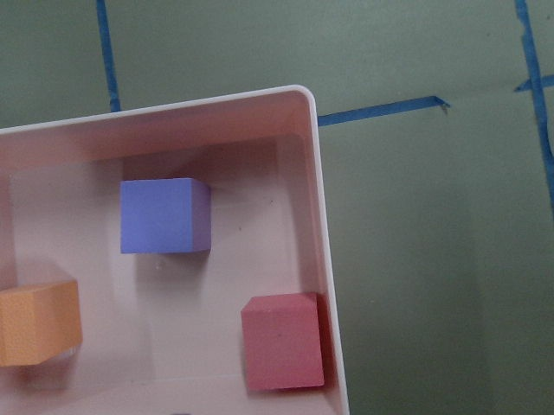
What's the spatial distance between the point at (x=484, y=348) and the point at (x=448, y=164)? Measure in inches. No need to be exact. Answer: 7 in.
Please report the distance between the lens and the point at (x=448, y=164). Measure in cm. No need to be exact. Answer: 37 cm.
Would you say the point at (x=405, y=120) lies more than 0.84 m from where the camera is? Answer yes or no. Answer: No.
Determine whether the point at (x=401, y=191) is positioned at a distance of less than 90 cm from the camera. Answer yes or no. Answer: Yes.
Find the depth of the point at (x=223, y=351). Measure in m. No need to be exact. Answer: 0.38 m.
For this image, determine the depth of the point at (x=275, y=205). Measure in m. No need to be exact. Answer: 0.38 m.
